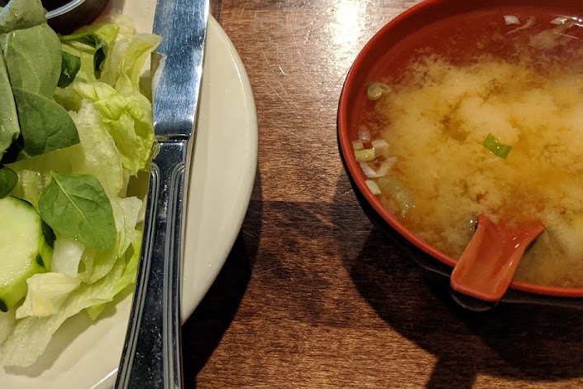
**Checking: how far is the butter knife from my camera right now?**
27.2 centimeters

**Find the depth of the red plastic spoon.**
24.8 centimeters

